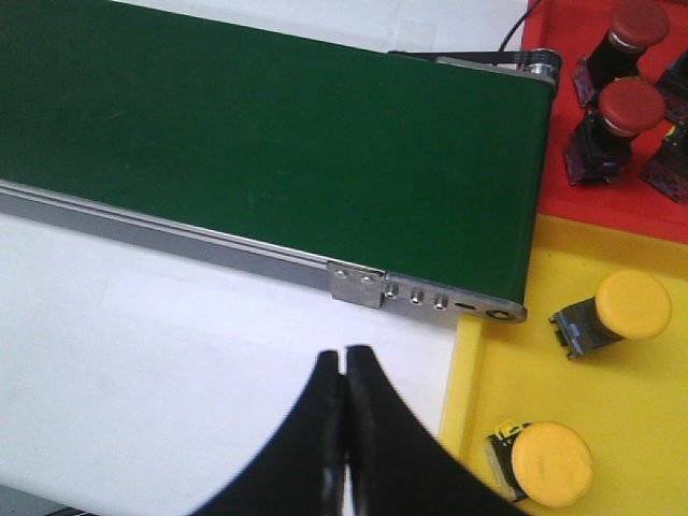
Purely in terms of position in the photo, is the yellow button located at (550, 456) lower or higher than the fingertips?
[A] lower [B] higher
A
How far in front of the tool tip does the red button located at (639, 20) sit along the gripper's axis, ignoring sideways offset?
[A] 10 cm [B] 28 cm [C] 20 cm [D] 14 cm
B
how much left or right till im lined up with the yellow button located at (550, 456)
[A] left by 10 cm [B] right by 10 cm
B
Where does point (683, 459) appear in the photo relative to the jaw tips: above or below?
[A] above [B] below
B
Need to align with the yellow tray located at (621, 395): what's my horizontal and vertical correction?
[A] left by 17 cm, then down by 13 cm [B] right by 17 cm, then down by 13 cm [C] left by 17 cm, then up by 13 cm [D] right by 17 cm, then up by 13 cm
B
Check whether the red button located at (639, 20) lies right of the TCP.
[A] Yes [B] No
A
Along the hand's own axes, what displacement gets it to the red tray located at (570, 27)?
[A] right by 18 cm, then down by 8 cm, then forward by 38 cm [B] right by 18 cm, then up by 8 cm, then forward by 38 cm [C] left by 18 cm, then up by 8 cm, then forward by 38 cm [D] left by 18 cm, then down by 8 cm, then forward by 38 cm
B
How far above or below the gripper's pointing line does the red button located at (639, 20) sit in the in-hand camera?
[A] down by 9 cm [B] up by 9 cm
B
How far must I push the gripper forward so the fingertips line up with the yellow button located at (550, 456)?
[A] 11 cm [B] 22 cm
A
